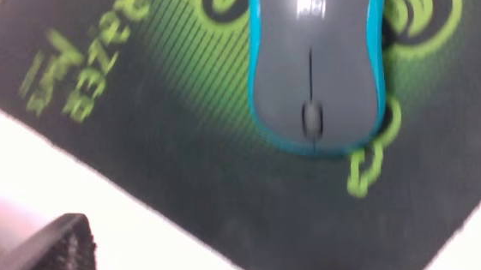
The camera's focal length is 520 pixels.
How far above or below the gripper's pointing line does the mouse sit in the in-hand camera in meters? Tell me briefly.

Looks like 0.017 m up.

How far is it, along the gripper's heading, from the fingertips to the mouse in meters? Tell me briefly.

Approximately 0.104 m.

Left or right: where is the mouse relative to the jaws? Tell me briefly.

The mouse? right.

